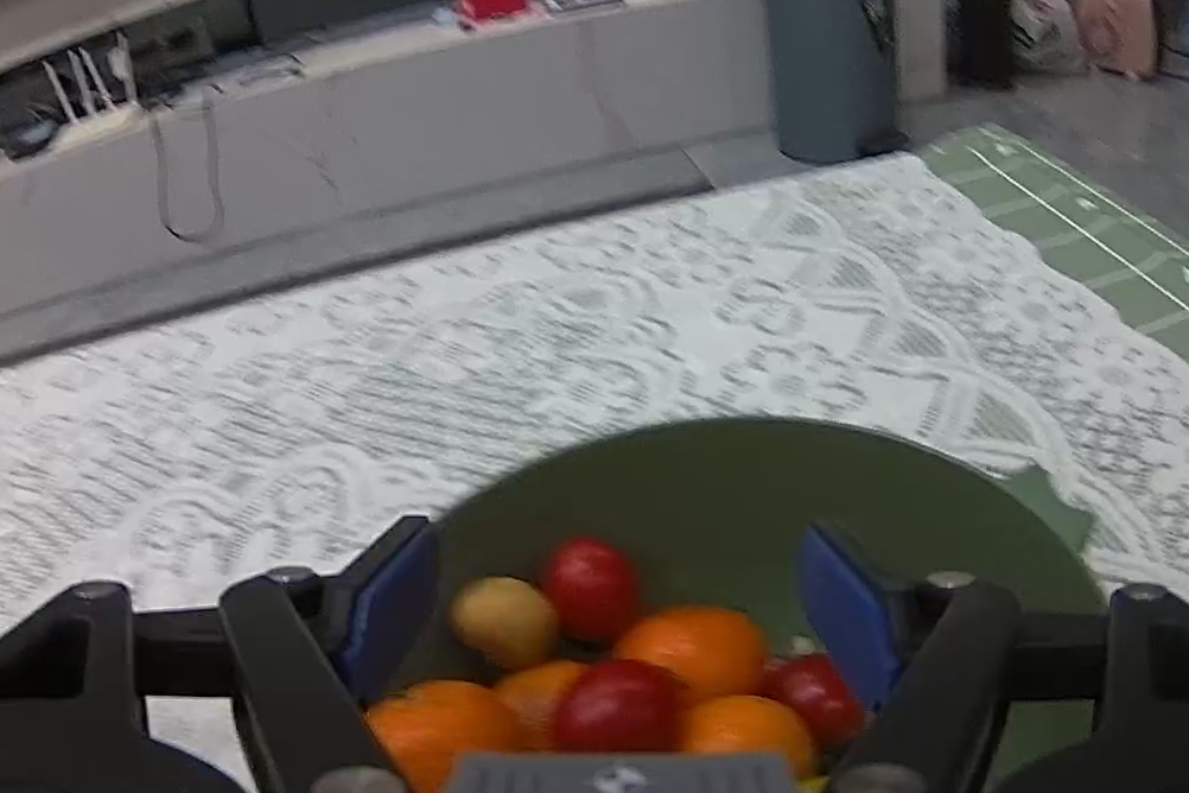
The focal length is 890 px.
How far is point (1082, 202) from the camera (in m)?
0.52
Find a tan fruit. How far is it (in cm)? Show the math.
Location: (506, 620)
Edges: (463, 588), (551, 652)
Size in the image = sqrt((551 - 463)^2 + (652 - 588)^2) = 109 px
Actual size: about 3.1 cm
Depth = focal length * actual size / size in the image = 890 * 3.1 / 109 = 25.3 cm
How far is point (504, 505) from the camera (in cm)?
25.3
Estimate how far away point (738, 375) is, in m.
0.42
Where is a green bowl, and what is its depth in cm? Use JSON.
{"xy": [710, 501], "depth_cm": 26.7}
